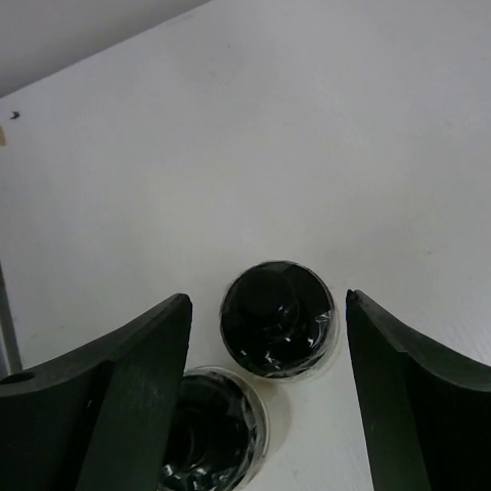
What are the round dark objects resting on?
A white surface
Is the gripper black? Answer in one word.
Yes
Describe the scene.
Two round, dark, shiny objects with clear rims sit close together on a plain white surface. Black gripper fingers reach in from the lower left and lower right, on either side of one of them. Most of the surface beyond them is empty.
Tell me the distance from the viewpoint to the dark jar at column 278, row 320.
That's 0.17m.
